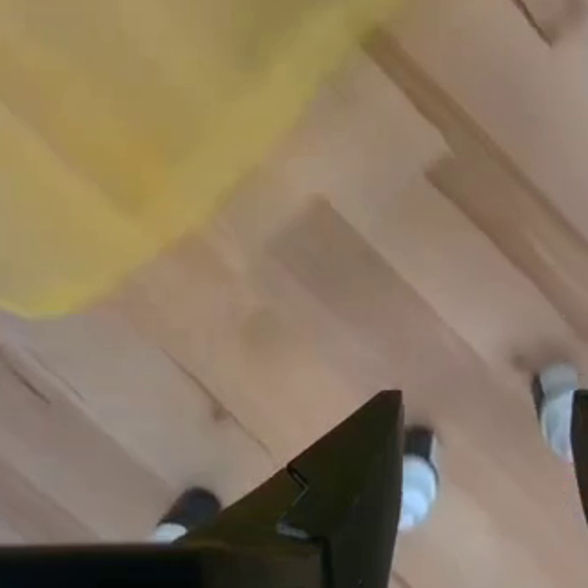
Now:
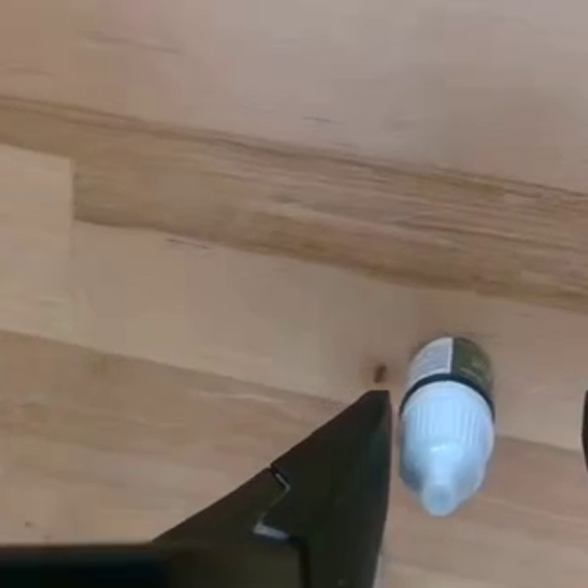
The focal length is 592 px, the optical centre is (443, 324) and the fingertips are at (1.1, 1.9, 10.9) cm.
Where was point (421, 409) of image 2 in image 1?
[550, 414]
